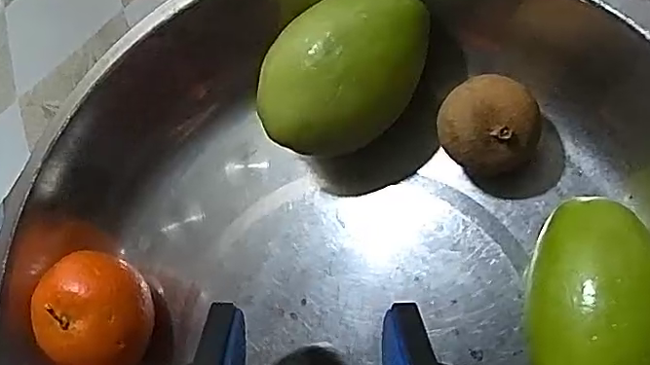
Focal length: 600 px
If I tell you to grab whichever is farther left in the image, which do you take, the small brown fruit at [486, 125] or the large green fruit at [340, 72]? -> The large green fruit.
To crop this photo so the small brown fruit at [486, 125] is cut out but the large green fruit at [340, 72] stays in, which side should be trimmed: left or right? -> Right.
